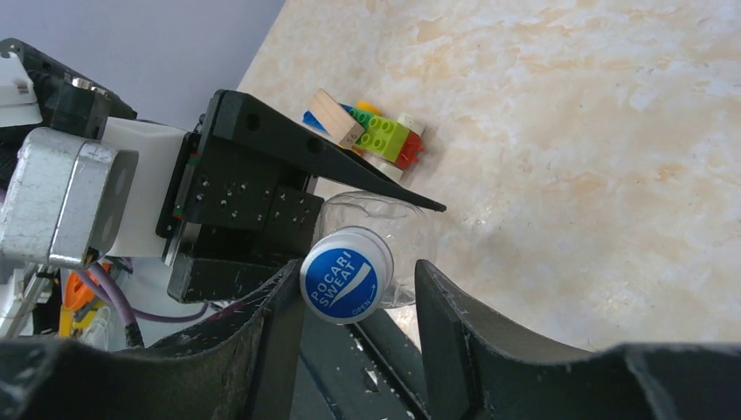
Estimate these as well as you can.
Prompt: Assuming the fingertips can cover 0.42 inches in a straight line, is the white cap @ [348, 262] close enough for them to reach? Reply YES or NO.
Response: NO

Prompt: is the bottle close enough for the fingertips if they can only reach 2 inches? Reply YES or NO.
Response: YES

